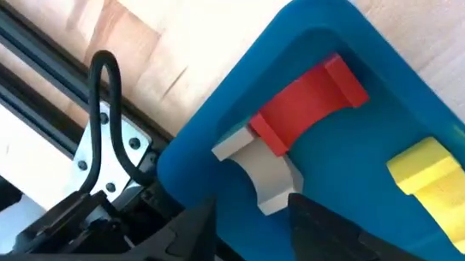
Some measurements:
Q: If the grey arched block seen at (265,174) were pushed straight toward the yellow block seen at (435,185), which way would it move from the camera's view, left or right?
A. right
B. left
A: A
Q: After rotating the image 180 degrees, does the red arched block seen at (307,97) appear to the left of the yellow block seen at (435,185)?
A. no
B. yes
A: A
Q: Suppose the photo fades out column by column, beginning on the right. Is the red arched block seen at (307,97) gone before the middle of the picture?
A. no
B. yes
A: B
